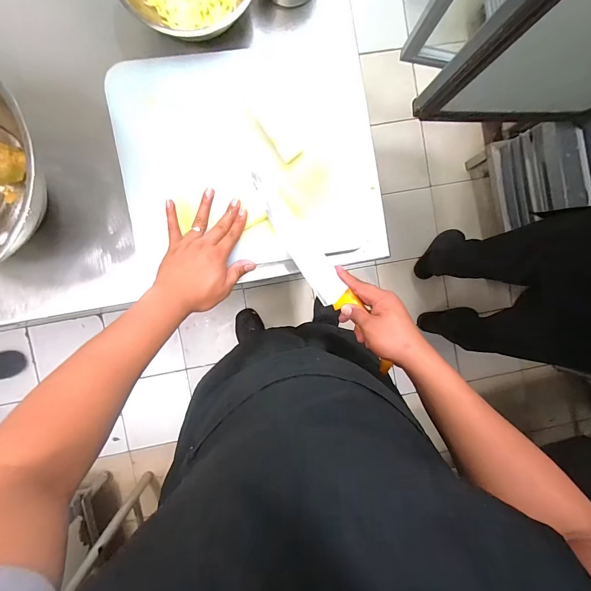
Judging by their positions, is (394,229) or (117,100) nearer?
(117,100)

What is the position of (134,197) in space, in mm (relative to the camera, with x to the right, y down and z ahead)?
(-258, -157, 518)

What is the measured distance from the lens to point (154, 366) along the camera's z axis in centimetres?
137.1

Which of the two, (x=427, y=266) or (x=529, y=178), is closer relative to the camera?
(x=529, y=178)

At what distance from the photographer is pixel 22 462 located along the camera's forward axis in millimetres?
276

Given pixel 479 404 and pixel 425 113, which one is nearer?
pixel 479 404

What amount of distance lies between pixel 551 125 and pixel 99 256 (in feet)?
4.197

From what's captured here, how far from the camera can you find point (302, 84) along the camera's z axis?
0.558 meters

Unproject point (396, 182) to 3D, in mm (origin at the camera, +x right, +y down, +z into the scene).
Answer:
(446, -499, 1428)

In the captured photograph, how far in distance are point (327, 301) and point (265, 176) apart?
0.225m

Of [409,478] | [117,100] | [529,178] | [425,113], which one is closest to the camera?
[409,478]

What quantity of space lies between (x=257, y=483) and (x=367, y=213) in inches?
18.73

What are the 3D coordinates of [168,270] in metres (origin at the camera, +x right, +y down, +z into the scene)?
(-0.186, -0.036, 0.472)

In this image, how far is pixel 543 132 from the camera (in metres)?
1.021

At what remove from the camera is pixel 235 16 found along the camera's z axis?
50.1 cm

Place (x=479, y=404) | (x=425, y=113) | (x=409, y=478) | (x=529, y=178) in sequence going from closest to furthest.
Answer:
1. (x=409, y=478)
2. (x=479, y=404)
3. (x=425, y=113)
4. (x=529, y=178)

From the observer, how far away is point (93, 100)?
21.34 inches

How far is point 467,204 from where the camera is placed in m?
1.430

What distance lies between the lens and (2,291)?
1.749 feet

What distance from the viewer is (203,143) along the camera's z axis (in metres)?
0.519

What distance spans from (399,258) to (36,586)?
4.856 feet

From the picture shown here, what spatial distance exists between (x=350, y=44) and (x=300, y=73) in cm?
10.3

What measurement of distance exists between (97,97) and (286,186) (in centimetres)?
35.8
